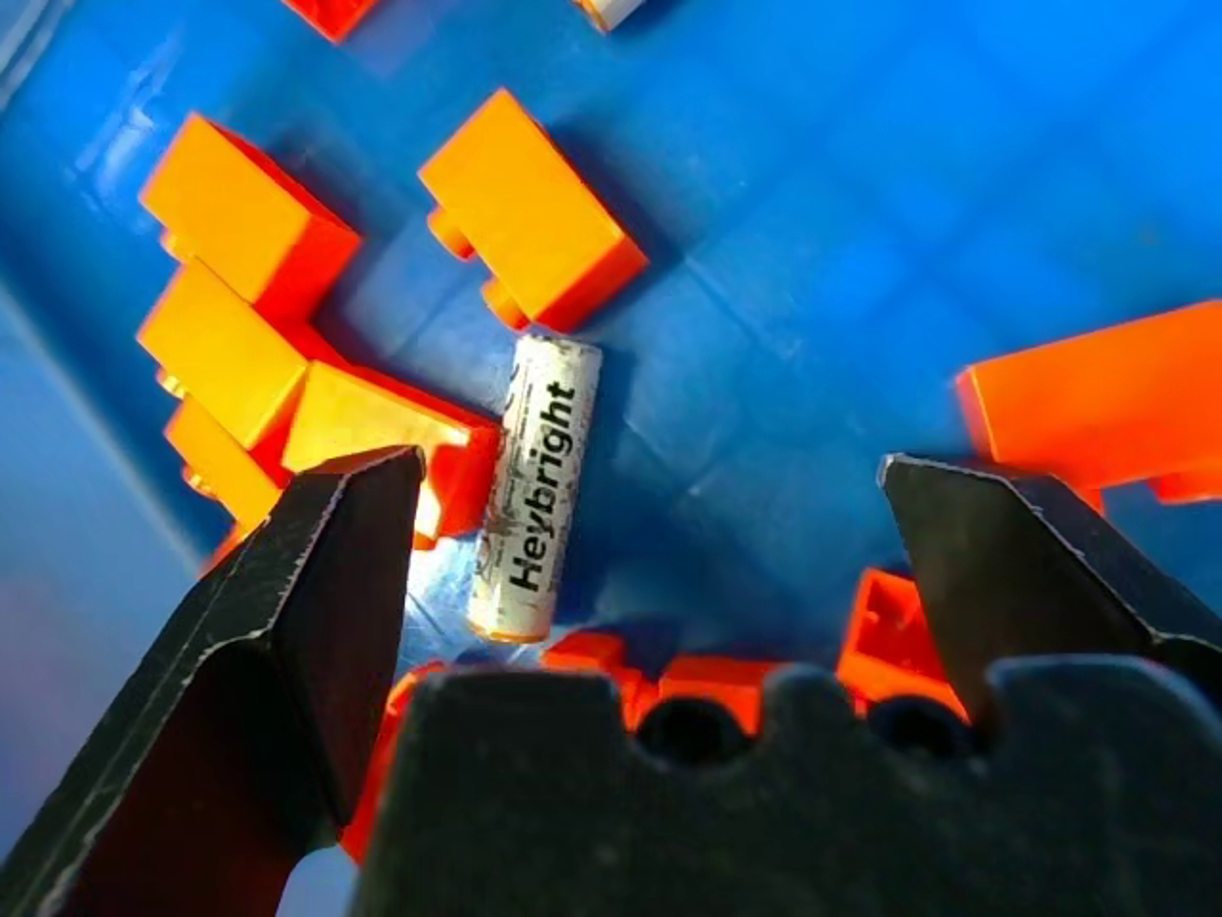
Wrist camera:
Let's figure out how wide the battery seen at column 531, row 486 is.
13 mm.

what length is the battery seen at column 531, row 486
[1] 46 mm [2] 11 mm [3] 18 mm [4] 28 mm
1

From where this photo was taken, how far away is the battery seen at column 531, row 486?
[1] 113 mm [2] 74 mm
1

